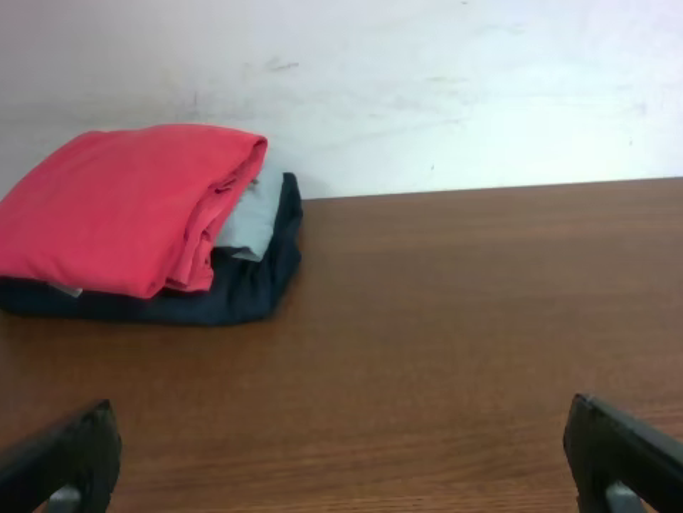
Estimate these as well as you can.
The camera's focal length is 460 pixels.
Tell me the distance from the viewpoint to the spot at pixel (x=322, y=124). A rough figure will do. About 58 cm
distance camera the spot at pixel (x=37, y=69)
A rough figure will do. About 54 cm
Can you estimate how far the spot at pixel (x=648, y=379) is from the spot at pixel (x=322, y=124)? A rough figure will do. About 44 cm
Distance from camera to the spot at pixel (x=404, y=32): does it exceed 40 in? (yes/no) No
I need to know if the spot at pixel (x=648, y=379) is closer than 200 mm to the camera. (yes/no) No
